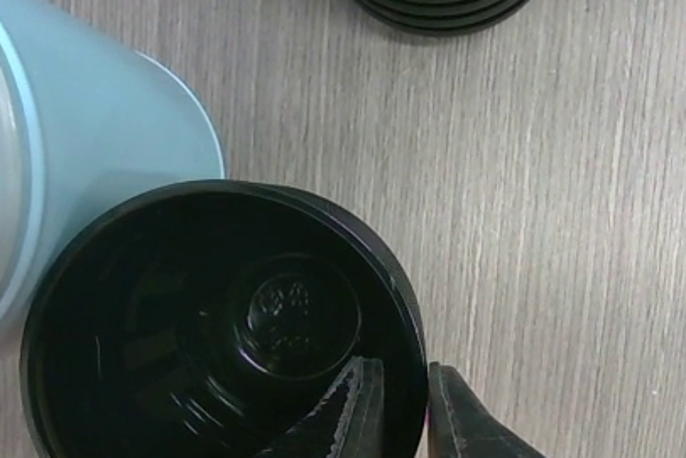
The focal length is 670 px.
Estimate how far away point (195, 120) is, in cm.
24.2
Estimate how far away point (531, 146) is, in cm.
26.5
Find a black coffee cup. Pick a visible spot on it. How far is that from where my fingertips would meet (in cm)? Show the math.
Where the fingertips would meet: pixel (402, 375), depth ~ 14.9 cm
Black coffee cup: pixel (200, 316), depth ~ 20.9 cm
Forward = object depth - fingertip depth = 20.9 - 14.9 = 6.0 cm
Right of the fingertips ~ -6.5 cm
Down from the fingertips ~ -1.1 cm
Distance = sqrt(forward**2 + right**2 + down**2) = sqrt(6.0**2 + (-6.5)**2 + (-1.1)**2) = 8.9 cm
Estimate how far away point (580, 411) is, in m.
0.280
